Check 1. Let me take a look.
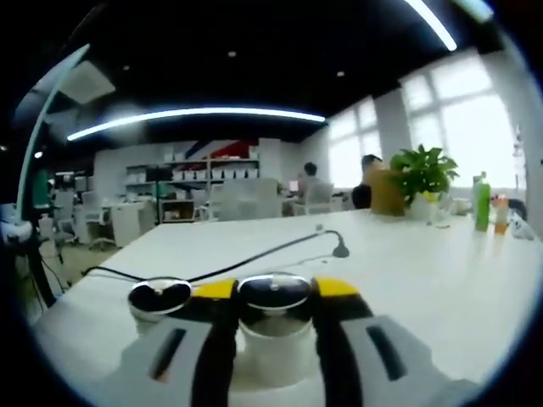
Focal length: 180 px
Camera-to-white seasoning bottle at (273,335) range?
About 9 cm.
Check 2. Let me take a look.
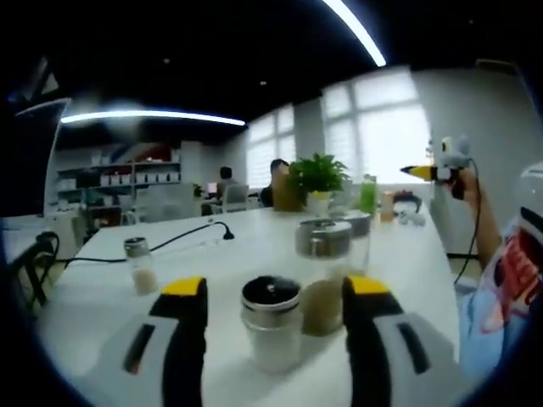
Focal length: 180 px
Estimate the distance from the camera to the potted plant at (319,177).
About 98 cm.
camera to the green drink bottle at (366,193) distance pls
About 73 cm.
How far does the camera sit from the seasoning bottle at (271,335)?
About 10 cm.
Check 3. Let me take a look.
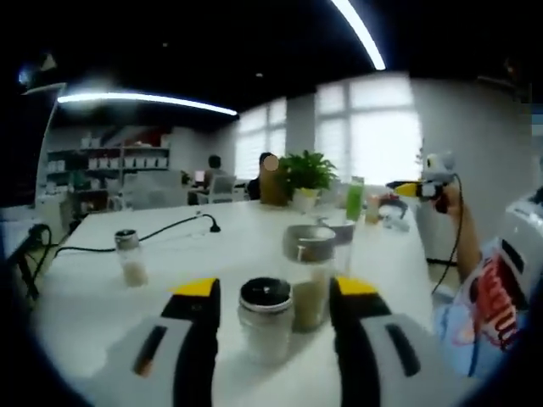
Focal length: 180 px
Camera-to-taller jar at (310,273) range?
About 16 cm.
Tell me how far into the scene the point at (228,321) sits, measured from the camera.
About 18 cm.
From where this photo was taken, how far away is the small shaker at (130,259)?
About 19 cm.
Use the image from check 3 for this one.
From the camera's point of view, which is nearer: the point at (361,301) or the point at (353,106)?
The point at (361,301).
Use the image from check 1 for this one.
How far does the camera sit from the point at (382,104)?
About 232 cm.
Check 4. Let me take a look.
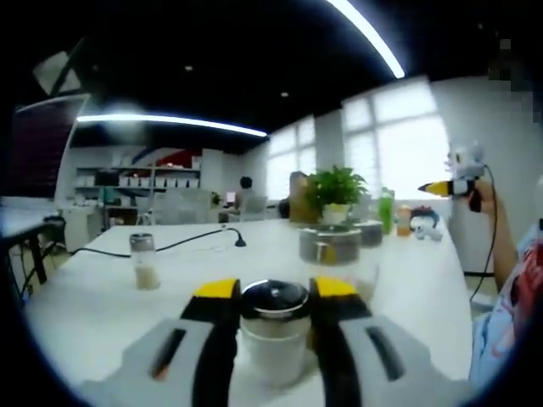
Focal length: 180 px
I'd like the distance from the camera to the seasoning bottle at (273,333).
About 8 cm.
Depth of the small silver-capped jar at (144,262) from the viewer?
About 21 cm.
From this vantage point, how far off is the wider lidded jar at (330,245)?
About 13 cm.
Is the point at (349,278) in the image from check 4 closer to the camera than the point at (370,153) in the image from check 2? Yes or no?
Yes.
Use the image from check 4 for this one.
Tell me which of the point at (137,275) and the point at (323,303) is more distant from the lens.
The point at (137,275).
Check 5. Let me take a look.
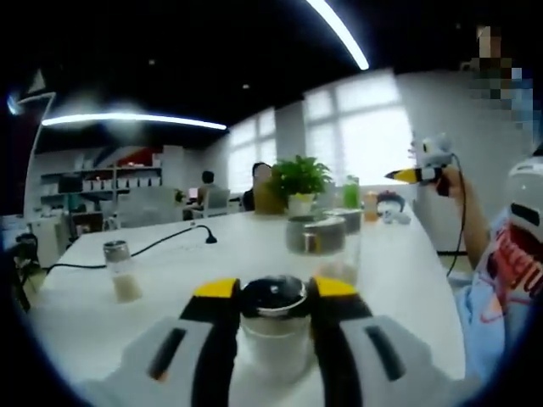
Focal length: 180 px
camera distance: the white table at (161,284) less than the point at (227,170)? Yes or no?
Yes.
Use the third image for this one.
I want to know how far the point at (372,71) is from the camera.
About 190 cm.
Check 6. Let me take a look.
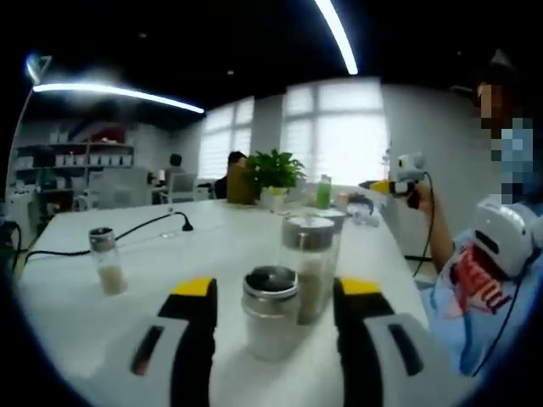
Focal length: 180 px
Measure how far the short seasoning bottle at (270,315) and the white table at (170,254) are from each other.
About 30 cm.
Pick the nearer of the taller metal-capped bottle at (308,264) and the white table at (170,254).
The taller metal-capped bottle.
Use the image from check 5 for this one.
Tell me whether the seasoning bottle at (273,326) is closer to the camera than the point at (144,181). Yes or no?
Yes.
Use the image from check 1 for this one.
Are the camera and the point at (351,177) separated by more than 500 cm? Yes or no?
No.
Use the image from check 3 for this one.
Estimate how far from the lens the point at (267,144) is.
About 355 cm.
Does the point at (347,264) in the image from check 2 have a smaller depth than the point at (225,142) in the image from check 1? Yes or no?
Yes.
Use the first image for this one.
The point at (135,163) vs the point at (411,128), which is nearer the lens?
The point at (411,128).
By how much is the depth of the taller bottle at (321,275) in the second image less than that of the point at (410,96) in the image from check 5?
146 cm.
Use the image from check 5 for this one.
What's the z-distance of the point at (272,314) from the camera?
About 8 cm.
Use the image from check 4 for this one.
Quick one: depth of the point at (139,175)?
About 375 cm.
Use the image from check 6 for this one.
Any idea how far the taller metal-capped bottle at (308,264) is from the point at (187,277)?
About 21 cm.
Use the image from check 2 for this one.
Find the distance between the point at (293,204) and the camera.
About 117 cm.
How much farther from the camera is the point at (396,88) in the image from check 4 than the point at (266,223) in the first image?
101 cm.
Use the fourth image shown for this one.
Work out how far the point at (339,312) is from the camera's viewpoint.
About 7 cm.
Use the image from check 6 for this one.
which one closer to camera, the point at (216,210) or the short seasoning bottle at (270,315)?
The short seasoning bottle at (270,315).
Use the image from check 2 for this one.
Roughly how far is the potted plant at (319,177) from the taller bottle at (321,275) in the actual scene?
About 88 cm.
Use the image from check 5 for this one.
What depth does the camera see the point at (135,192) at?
About 112 cm.
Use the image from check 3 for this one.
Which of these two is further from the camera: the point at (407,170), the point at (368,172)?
The point at (368,172).
